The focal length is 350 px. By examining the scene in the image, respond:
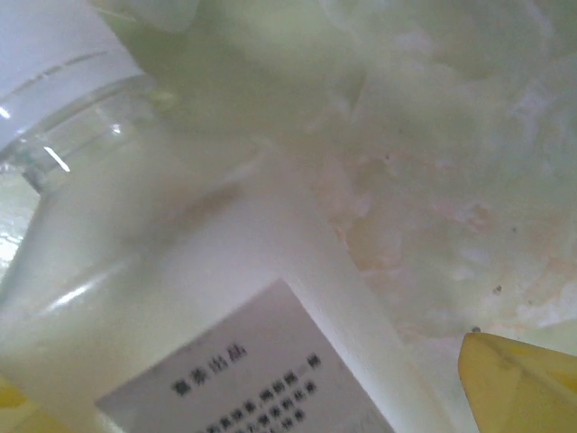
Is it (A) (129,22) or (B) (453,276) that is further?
(B) (453,276)

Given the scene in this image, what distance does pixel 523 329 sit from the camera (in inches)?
5.53

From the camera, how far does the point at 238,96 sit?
9.5cm

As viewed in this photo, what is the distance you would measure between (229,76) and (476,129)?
7.8cm

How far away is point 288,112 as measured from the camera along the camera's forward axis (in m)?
0.099

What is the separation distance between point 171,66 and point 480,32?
3.52 inches

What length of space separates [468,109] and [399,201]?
35 millimetres

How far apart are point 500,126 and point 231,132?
0.283ft

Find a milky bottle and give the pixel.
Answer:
[180, 298]

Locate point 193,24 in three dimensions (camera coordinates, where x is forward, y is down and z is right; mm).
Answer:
(88, -49, -25)

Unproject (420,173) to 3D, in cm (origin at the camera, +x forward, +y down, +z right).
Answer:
(11.2, -1.4, 4.1)

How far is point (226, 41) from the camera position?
9.1 centimetres

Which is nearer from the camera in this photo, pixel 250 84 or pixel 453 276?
pixel 250 84

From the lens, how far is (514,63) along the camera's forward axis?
4.24 inches

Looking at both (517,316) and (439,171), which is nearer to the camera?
(439,171)

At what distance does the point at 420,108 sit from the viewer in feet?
0.347

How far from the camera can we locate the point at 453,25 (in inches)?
3.96

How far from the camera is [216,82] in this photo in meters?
0.093
